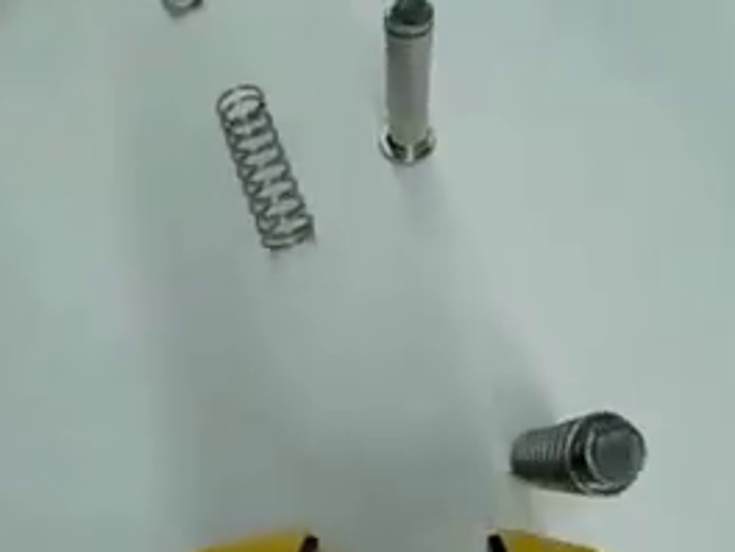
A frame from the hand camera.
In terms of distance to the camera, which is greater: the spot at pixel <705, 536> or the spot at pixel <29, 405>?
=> the spot at pixel <29, 405>
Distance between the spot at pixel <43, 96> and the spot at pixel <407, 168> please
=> roughly 14.4 cm
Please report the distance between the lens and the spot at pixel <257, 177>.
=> roughly 17.6 cm
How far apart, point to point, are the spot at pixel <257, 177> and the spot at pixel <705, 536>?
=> roughly 16.9 cm
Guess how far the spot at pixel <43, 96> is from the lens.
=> roughly 19.6 cm
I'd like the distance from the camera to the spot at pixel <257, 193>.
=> roughly 17.4 cm
